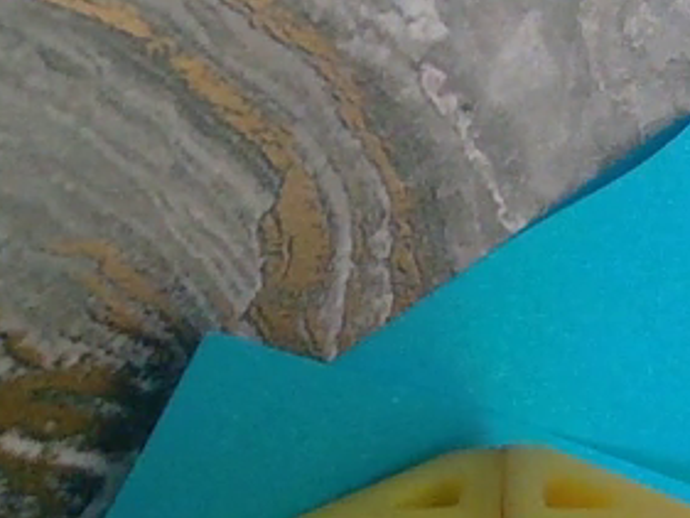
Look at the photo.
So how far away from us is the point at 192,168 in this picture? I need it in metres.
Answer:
About 0.067 m.
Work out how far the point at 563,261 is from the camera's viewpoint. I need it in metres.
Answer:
About 0.096 m.
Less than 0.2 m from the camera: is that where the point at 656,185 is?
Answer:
Yes.
